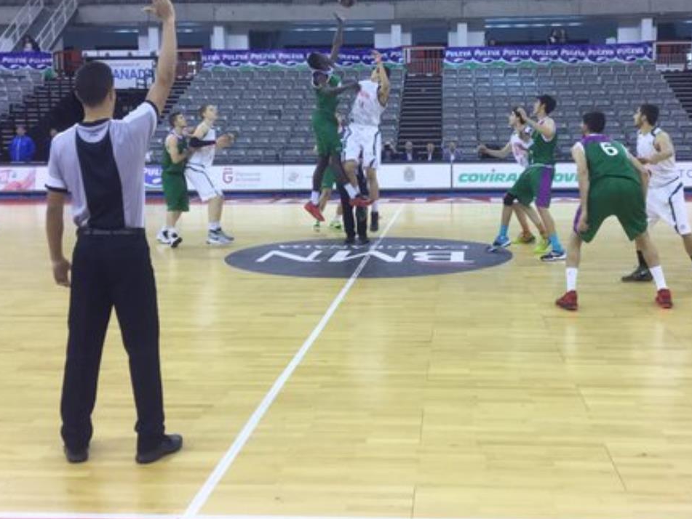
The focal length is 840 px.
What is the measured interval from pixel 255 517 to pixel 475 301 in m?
4.67

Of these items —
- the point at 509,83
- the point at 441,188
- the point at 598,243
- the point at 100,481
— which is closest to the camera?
the point at 100,481

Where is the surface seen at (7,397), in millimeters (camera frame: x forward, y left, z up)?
(5288, 2053, -835)

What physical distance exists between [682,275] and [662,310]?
2.02 m

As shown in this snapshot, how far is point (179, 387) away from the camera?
5.39 m

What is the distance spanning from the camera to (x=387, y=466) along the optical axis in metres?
3.99

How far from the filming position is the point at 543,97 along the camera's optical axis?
972cm

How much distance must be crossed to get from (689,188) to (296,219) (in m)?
10.9

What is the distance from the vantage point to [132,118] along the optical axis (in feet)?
13.0

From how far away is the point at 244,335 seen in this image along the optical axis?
6692 millimetres

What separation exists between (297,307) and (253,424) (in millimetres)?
3101

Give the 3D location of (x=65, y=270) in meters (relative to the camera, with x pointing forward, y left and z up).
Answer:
(4.24, 1.37, -0.05)

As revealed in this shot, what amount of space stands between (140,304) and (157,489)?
859mm

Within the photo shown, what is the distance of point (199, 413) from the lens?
16.0 feet

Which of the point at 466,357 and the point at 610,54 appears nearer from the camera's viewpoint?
the point at 466,357

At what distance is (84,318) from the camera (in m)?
4.13

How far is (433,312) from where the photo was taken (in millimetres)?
7361

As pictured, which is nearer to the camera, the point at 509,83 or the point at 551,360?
the point at 551,360

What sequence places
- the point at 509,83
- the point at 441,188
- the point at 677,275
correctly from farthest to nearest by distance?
the point at 509,83, the point at 441,188, the point at 677,275

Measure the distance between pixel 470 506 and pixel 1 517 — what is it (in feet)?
6.34

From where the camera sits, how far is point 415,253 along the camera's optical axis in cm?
1069

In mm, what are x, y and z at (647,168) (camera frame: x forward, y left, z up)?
(8434, -3094, 934)

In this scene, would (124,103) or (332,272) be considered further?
(124,103)
